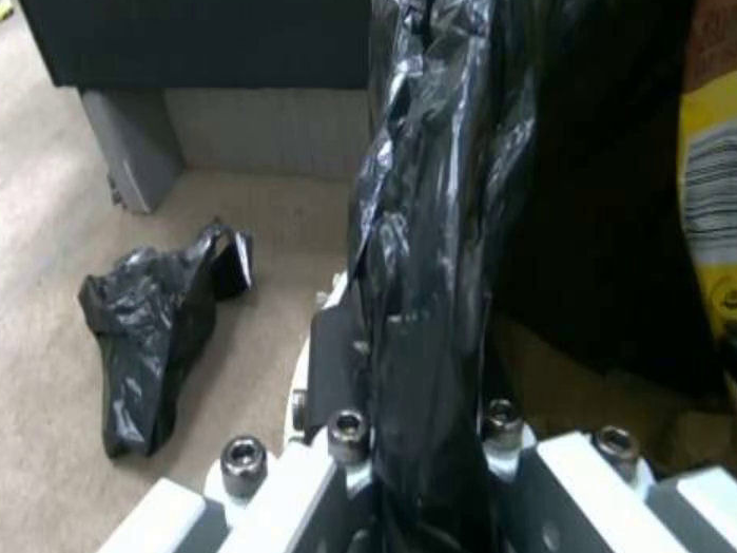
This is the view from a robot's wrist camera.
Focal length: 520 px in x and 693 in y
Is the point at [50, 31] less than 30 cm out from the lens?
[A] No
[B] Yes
A
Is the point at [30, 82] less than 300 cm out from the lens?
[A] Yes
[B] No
A
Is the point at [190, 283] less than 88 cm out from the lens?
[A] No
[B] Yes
B
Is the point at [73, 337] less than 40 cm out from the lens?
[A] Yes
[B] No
B
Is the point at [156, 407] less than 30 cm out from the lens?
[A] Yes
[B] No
B
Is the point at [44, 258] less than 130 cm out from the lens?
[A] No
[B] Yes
B
